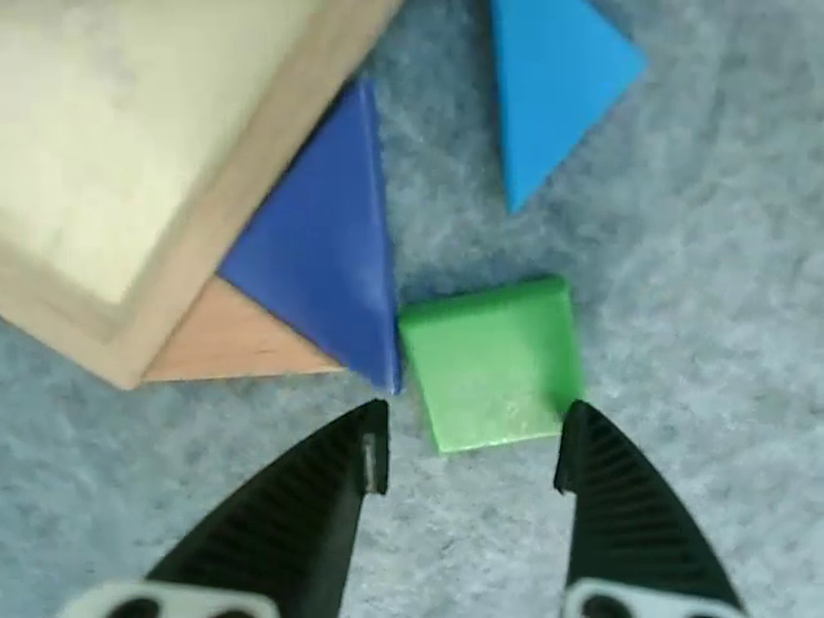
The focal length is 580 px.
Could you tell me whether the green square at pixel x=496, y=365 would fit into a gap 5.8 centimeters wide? Yes.
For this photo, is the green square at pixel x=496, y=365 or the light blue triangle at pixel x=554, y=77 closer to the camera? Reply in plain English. Out of the green square at pixel x=496, y=365 and the light blue triangle at pixel x=554, y=77, closest to the camera is the light blue triangle.
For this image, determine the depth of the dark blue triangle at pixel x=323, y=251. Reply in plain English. Relative to the camera, the dark blue triangle at pixel x=323, y=251 sits at a depth of 11.3 centimeters.
